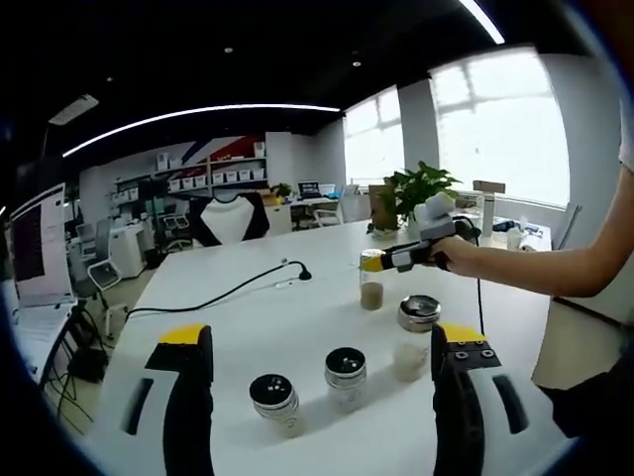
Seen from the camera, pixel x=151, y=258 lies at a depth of 253.8cm.
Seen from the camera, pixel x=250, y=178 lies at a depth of 466.3cm.
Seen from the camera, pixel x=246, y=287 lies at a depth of 54.9cm.
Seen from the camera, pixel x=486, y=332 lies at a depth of 27.4cm.
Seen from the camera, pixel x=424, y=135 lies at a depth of 235.7cm.
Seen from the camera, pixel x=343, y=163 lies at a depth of 438.3cm.
